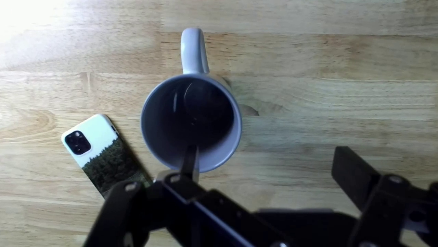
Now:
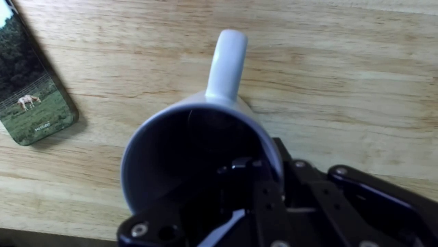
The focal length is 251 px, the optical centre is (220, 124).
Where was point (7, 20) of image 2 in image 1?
[113, 140]
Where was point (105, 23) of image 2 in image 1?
hidden
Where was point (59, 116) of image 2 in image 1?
hidden
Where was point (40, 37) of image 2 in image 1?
[133, 147]
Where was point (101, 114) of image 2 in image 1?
hidden
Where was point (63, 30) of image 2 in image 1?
hidden
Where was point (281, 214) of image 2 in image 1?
on the gripper
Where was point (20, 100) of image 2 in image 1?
hidden
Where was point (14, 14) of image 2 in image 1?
[118, 136]
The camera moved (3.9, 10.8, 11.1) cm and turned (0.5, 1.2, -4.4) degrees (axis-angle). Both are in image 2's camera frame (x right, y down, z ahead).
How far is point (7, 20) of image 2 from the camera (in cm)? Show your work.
Same point in image 1: (113, 140)
Lens distortion: small
Corrected for the turn = (113, 140) rotated by (-0.5, -1.2, 4.4) degrees = (106, 134)
Disparity in y = 134 − 20 = 114 px
Pixels from centre = 134 − 124 = 10 px
Depth = (focal length × move down − pixels from centre × move ahead) / disparity = (251 × 10.8 − 10 × 11.1) / 114 = (2710.8 − 111) / 114 = 2599.8 / 114 = 22.8 cm
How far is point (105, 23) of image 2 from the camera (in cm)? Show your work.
Same point in image 1: hidden, so can't triangulate
Estimated depth ≈ 23.2 cm
